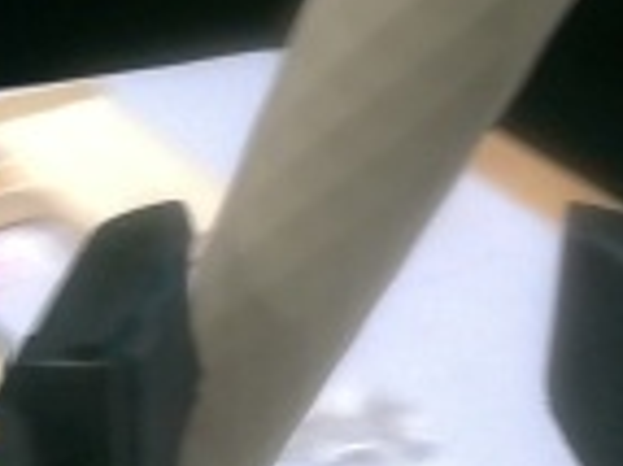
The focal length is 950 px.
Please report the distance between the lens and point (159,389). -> 77 millimetres from the camera.
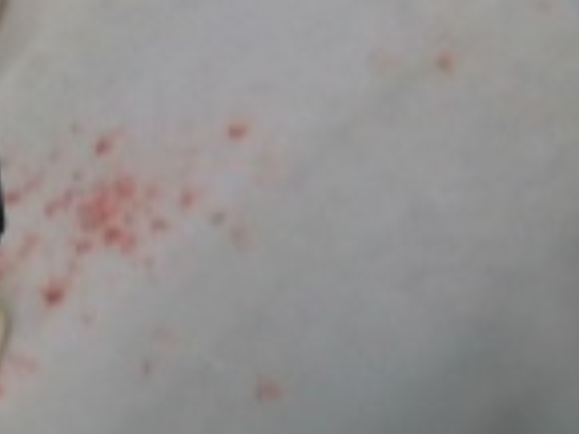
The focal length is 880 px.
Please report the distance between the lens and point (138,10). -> 217 millimetres from the camera.
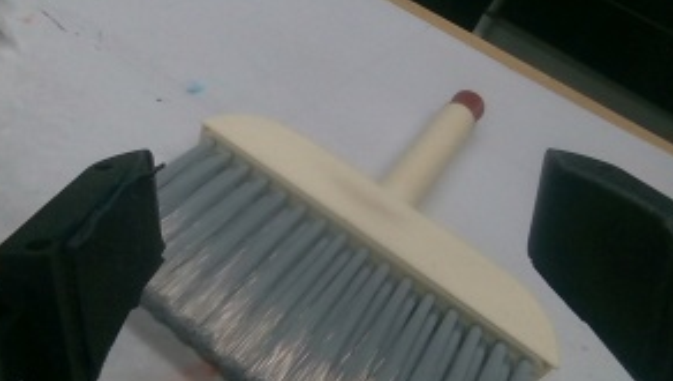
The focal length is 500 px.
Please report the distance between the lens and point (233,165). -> 202 millimetres from the camera.
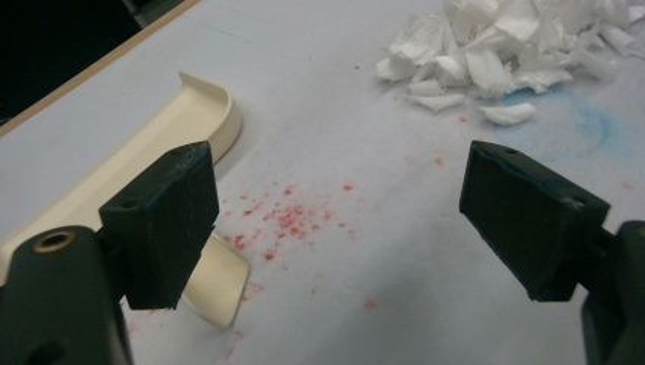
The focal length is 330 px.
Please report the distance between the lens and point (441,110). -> 178 millimetres from the camera.
